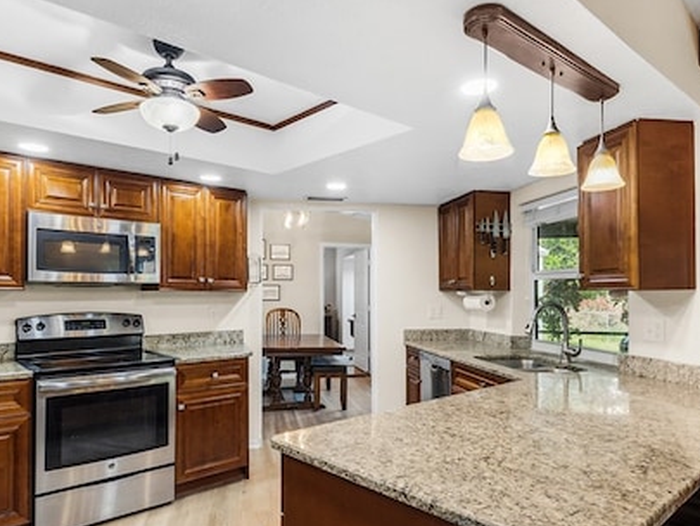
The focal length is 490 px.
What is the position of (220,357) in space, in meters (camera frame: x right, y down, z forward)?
(-0.89, 0.65, 3.27)

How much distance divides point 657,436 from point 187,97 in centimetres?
221

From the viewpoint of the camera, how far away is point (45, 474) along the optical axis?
98.3 inches

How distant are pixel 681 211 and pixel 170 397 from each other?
289cm

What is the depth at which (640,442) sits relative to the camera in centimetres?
133

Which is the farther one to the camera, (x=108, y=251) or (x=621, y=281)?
(x=108, y=251)

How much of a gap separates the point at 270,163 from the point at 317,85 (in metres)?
1.40

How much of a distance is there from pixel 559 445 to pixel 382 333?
307cm

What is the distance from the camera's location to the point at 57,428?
2.55 m

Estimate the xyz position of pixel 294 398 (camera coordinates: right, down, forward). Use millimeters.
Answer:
(-669, 1645, 5760)

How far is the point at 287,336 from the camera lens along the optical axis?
6.60 m

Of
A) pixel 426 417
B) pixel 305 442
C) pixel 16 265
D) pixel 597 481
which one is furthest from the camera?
pixel 16 265

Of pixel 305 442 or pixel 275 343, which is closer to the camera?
pixel 305 442

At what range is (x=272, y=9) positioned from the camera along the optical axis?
1.41m

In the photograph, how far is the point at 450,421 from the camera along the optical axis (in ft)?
5.03

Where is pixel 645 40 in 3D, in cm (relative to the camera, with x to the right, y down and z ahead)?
(98, -73, 170)

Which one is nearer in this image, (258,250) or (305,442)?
(305,442)

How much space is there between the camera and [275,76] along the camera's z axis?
1.84 metres

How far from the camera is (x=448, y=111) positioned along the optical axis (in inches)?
86.3

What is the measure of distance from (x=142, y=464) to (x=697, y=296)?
3.04m

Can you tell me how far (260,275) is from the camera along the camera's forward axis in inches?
156

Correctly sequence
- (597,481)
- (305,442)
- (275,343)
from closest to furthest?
(597,481) → (305,442) → (275,343)

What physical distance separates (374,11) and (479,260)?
2.74 m
